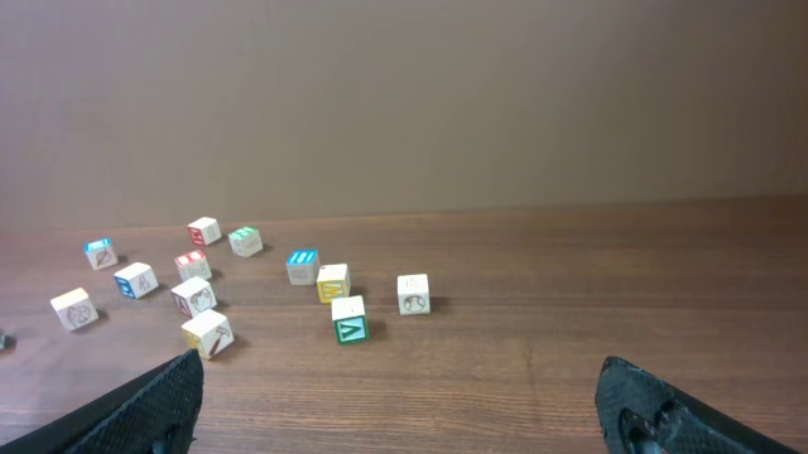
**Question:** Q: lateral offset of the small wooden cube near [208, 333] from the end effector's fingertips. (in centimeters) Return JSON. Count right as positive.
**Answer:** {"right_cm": -17.4}

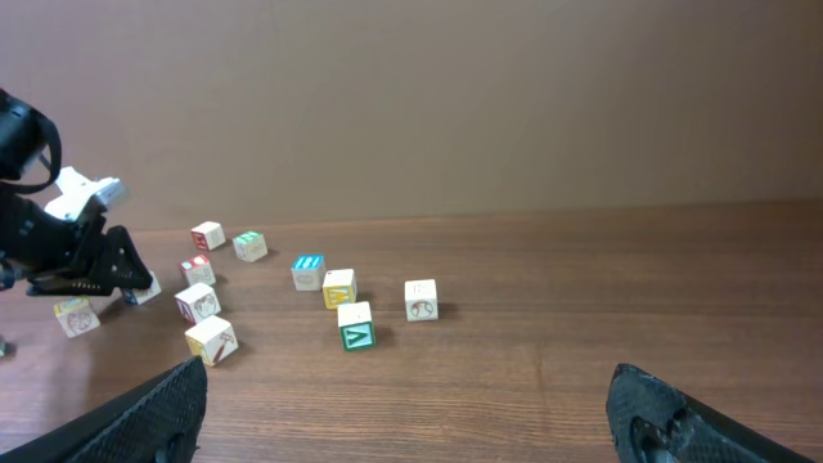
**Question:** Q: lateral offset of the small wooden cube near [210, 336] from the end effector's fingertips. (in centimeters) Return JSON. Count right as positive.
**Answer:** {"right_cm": -17.7}

